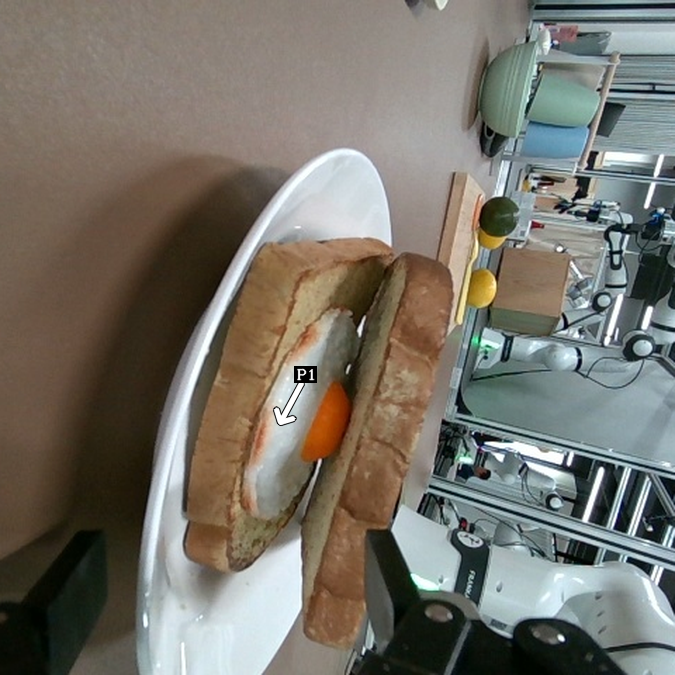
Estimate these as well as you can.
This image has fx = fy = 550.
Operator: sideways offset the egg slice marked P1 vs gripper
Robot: 14 mm to the right
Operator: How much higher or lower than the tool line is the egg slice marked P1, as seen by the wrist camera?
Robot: 34 mm up
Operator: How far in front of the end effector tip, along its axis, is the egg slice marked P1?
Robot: approx. 24 mm
